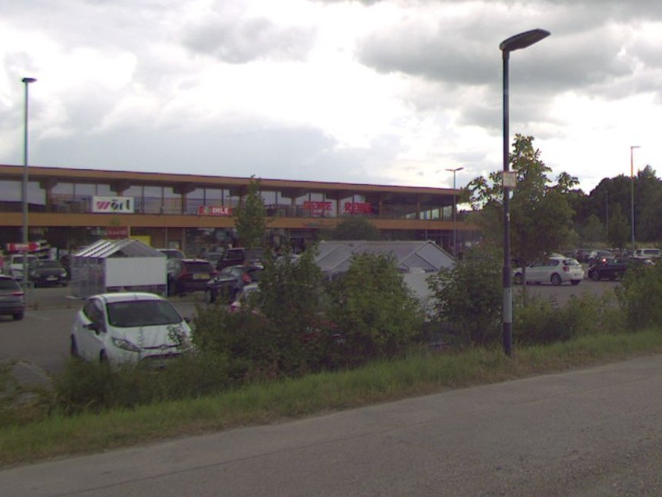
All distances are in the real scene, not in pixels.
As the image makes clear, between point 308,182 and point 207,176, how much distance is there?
10600 mm

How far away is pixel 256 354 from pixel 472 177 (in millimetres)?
7005

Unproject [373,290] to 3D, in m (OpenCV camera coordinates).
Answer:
(0.67, 0.61, 11.80)

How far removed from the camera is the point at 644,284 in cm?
1611

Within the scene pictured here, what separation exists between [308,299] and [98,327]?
4387 mm

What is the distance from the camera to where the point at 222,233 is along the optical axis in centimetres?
7103

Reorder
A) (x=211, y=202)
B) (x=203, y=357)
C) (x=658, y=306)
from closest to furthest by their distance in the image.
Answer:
(x=203, y=357) → (x=658, y=306) → (x=211, y=202)

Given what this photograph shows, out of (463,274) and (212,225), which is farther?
(212,225)

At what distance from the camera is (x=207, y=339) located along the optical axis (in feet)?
37.9

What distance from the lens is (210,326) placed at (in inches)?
462

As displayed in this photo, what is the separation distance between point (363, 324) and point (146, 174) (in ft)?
208

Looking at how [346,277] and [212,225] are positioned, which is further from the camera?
[212,225]

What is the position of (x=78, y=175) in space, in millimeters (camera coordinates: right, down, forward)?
(-21015, -6090, 70795)

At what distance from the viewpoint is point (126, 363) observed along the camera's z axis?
1209 centimetres

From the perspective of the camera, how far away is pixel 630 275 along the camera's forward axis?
52.0 feet

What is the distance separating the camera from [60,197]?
71455mm

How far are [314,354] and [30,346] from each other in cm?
947

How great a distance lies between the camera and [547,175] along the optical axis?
16.1m

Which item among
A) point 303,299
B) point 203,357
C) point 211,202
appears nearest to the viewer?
point 203,357

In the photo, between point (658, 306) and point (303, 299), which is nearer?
point (303, 299)

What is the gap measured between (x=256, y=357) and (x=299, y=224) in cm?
6147

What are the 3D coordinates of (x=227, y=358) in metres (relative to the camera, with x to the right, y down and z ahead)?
(-1.44, 1.52, 11.70)

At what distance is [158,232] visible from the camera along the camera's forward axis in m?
68.2
